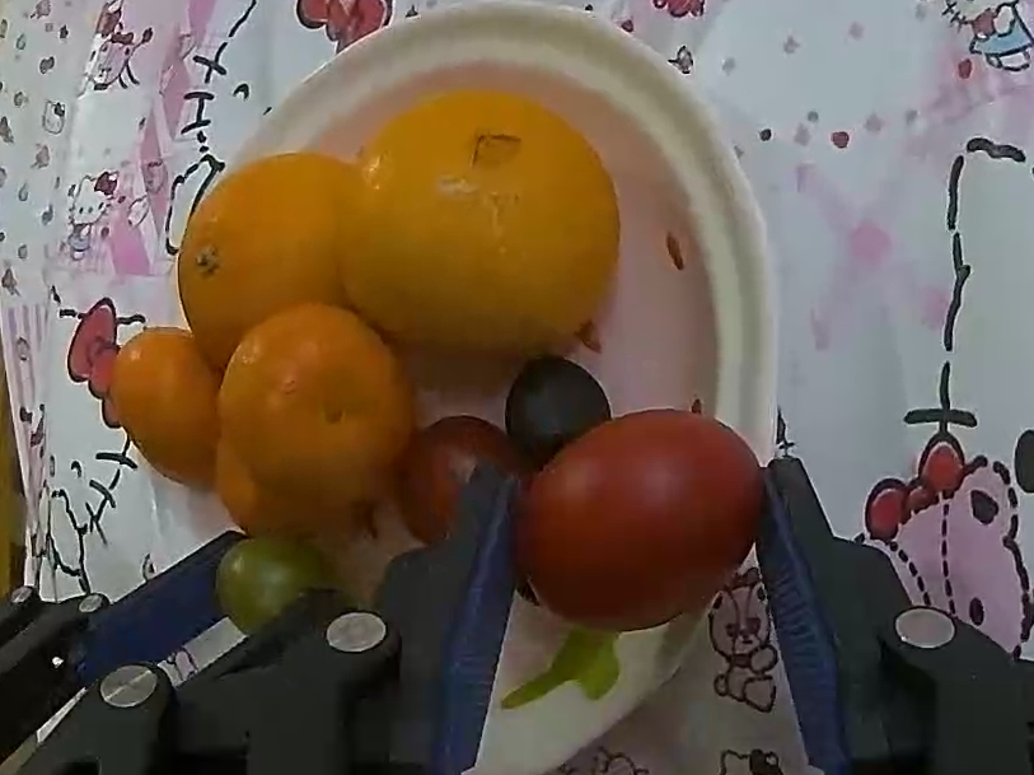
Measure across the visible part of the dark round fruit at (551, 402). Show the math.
Real span ≈ 2.2 cm
Edges: (508, 433), (591, 375)
Span in pixels = √((591 − 508)² + (433 − 375)²) = 101 px
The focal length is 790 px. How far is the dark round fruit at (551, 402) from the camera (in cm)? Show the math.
Distance from the camera = focal length × real span ÷ span in pixels = 790 × 2.2 ÷ 101 = 17.2 cm
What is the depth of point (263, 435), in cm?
14.4
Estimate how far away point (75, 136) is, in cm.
27.7
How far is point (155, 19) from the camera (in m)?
0.285
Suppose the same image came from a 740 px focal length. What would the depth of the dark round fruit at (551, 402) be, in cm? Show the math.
Distance from the camera = focal length × real span ÷ span in pixels = 740 × 2.2 ÷ 101 = 16.1 cm
